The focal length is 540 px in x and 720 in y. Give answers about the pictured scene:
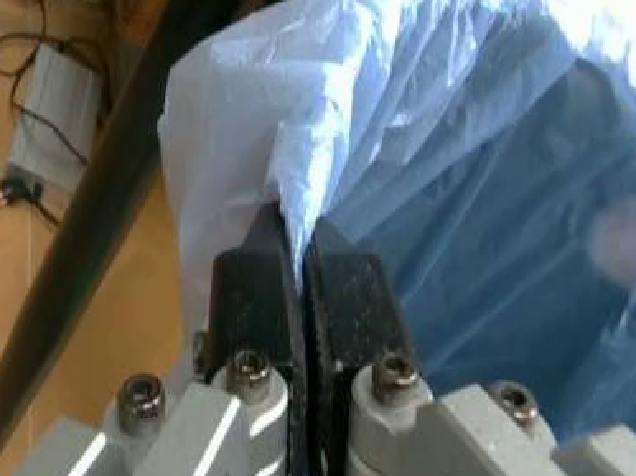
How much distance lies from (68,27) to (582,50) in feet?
3.846

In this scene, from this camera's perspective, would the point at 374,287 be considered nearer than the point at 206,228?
Yes

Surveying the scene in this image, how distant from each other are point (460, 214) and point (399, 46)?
7.0 centimetres

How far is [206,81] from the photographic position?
138 mm

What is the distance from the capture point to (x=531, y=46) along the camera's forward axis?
19.8 centimetres

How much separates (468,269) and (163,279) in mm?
867

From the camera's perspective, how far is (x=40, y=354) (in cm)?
43.7

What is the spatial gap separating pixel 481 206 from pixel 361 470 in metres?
0.148

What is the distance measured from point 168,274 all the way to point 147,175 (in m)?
0.693

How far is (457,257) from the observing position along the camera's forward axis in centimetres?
23.1

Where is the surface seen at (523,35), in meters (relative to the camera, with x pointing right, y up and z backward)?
(0.070, 0.053, -0.196)

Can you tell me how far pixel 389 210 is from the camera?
207 millimetres

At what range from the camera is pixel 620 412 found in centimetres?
23.8

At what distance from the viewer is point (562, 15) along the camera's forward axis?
0.198m

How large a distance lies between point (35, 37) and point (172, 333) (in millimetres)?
565

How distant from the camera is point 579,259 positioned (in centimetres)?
23.2

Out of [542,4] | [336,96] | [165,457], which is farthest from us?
[542,4]

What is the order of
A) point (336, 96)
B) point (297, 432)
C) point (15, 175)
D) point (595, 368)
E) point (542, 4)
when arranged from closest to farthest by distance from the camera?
point (297, 432) → point (336, 96) → point (542, 4) → point (595, 368) → point (15, 175)

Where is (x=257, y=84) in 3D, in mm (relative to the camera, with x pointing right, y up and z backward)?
(-16, 29, -135)

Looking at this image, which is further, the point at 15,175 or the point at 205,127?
the point at 15,175

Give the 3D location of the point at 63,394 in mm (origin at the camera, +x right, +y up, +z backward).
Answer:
(-402, -186, -800)

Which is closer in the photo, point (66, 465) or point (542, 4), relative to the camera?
point (66, 465)

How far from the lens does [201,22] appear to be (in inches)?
11.84
